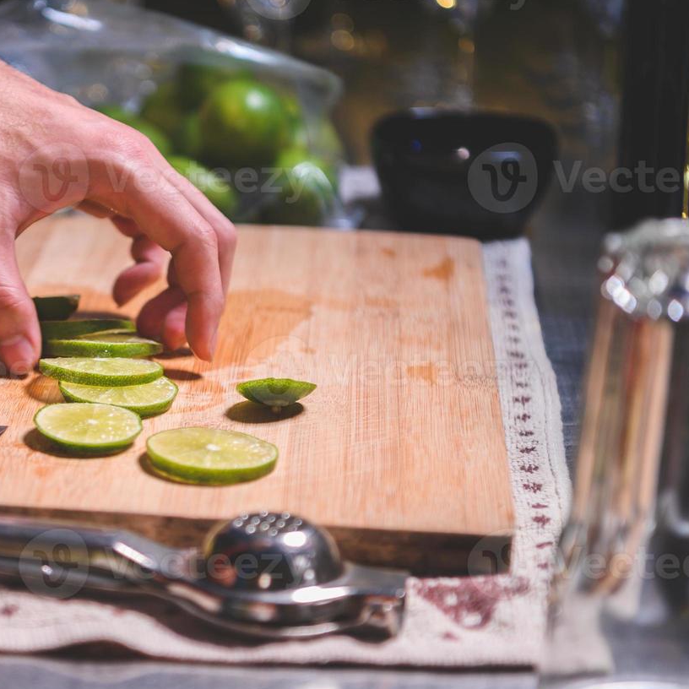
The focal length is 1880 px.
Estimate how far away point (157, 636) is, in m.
0.627
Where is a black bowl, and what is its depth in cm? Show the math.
Location: (462, 170)
Edges: (377, 167), (551, 175)
Apparent span = √((551 - 377)² + (175 - 167)²) = 174 px
Real span ≈ 9.1 cm
Distance = focal length × real span / apparent span = 1880 × 9.1 / 174 = 98.3 cm
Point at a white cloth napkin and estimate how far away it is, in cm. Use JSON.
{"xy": [154, 627], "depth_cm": 63.2}
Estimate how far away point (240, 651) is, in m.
0.621
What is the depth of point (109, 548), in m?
0.640
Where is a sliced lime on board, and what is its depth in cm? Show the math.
Location: (211, 456)
Edges: (149, 452), (277, 459)
Apparent span = √((277 - 149)² + (459 - 452)²) = 128 px
Real span ≈ 4.8 cm
Distance = focal length × real span / apparent span = 1880 × 4.8 / 128 = 70.5 cm
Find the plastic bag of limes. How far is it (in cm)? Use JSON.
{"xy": [187, 100], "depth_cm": 108.1}
